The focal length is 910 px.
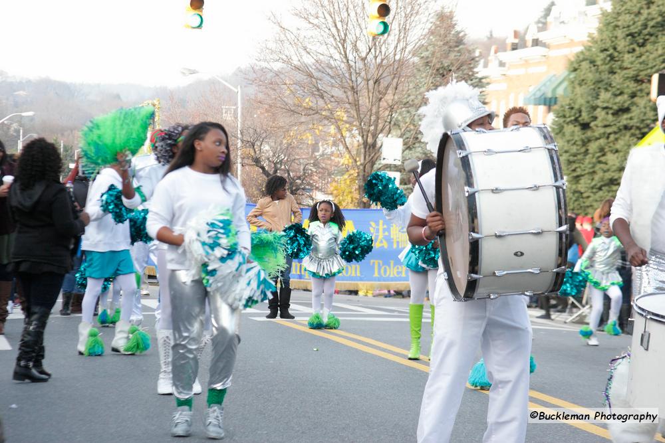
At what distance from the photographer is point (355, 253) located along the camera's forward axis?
37.1 ft

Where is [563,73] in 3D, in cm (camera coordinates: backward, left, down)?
(-4447, -1124, -722)

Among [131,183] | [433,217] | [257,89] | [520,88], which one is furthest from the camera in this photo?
[520,88]

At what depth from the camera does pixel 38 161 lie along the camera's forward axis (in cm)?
721

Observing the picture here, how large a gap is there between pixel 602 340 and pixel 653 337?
8671 mm

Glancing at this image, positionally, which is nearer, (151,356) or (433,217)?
(433,217)

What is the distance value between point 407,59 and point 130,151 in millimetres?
22017

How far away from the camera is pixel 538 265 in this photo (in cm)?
436

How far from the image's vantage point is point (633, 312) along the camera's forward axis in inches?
191

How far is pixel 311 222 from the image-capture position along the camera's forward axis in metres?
12.4

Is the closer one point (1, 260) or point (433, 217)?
point (433, 217)

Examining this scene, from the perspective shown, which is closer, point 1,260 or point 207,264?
point 207,264

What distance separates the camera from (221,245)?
529 cm

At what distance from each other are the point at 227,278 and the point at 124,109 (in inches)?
96.2

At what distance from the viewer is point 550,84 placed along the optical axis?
44.6 metres

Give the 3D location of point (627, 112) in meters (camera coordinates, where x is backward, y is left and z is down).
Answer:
(-31.73, -10.24, -3.79)

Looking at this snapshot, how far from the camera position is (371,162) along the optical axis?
29531mm

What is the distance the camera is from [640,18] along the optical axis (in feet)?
99.8

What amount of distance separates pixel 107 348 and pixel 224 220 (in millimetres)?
4660

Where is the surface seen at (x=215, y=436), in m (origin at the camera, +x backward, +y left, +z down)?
(-5.48, 0.70, 1.29)

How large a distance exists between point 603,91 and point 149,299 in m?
21.1

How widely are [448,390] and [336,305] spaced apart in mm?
12273

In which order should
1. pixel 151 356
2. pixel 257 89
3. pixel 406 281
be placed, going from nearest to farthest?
pixel 151 356
pixel 406 281
pixel 257 89
